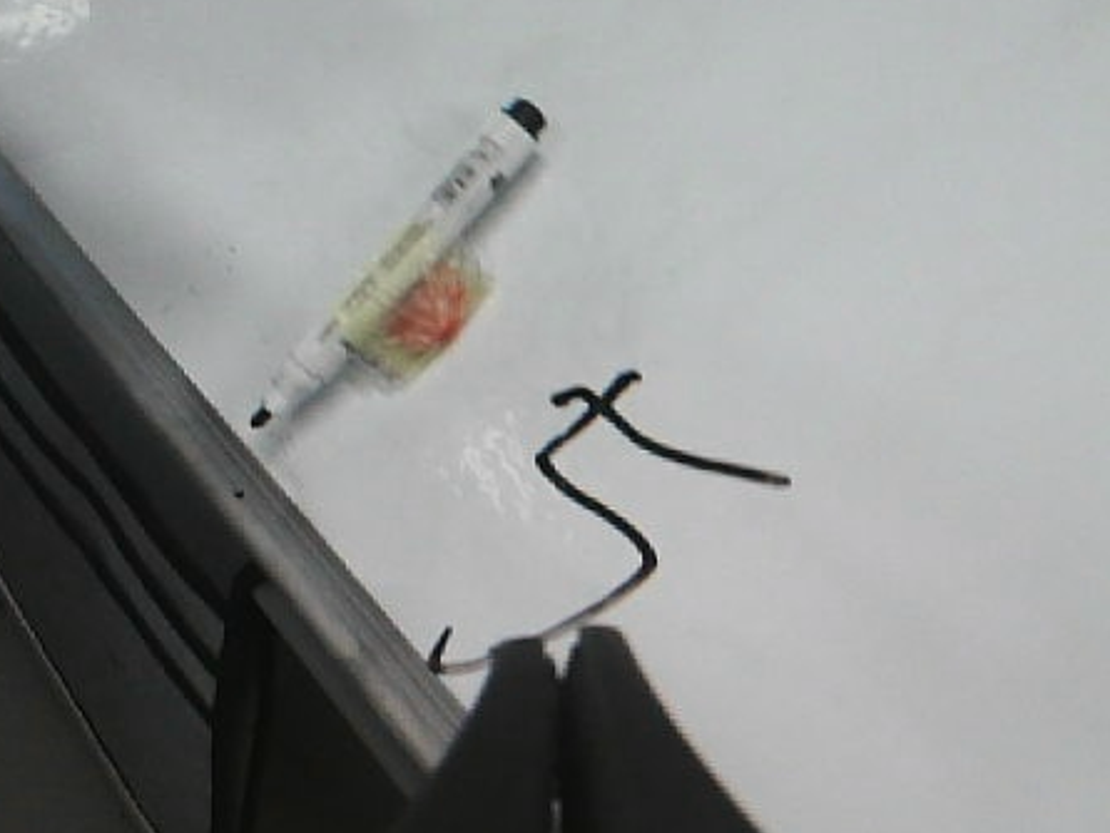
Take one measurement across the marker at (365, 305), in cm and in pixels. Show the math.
Real size ≈ 13.0 cm
Opposite edges: (260, 426), (537, 110)
Size in pixels = √((537 − 260)² + (426 − 110)²) = 420 px
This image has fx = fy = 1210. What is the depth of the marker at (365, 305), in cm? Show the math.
Depth = focal length × real size / size in pixels = 1210 × 13.0 / 420 = 37.5 cm
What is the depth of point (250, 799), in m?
0.628
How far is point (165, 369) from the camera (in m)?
0.422
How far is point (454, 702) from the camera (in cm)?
33.7
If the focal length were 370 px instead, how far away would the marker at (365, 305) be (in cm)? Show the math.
Depth = focal length × real size / size in pixels = 370 × 13.0 / 420 = 11.5 cm
